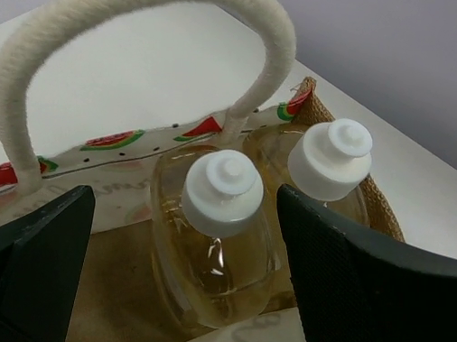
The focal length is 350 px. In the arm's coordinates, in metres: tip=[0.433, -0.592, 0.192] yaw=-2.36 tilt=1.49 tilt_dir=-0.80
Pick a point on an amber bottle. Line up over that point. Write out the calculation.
Amber bottle: at (222, 203)
Where the gripper would land: (182, 193)
Gap right in the image ≈ 0.013 m
Gap up in the image ≈ -0.013 m
Image right, in the arm's axes = (cos(yaw), sin(yaw)) = (cos(-2.36), sin(-2.36)) = (-0.710, -0.704)
Image up, in the arm's axes = (-sin(yaw), cos(yaw)) = (0.704, -0.710)
Move = gap right * image right + gap up * image up = 0.013 * (-0.710, -0.704) + (-0.013) * (0.704, -0.710) = (-0.018, 0.000) m
Target = tip + move = (0.433, -0.592) + (-0.018, 0.000) = (0.415, -0.592) m
Distance to move = sqrt((-0.018)^2 + 0.000^2) = 0.018 m
Lined up before moving (within 0.02 m)? 0.018 < 0.02, so yes
